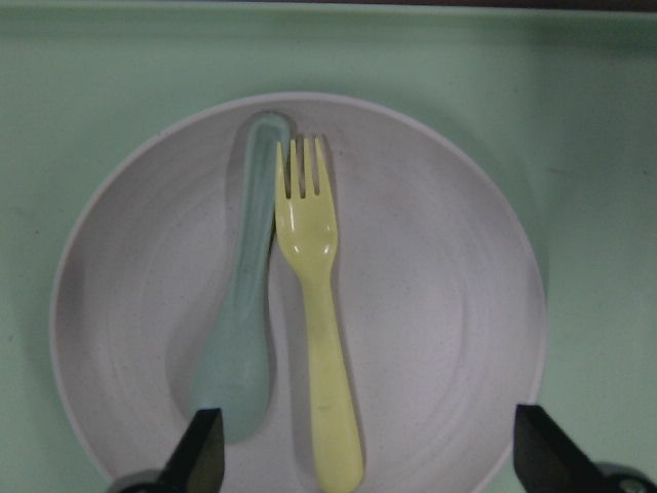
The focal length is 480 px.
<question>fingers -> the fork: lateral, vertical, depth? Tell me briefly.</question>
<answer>Head 2.2 cm left, 6.2 cm up and 4.3 cm forward.</answer>
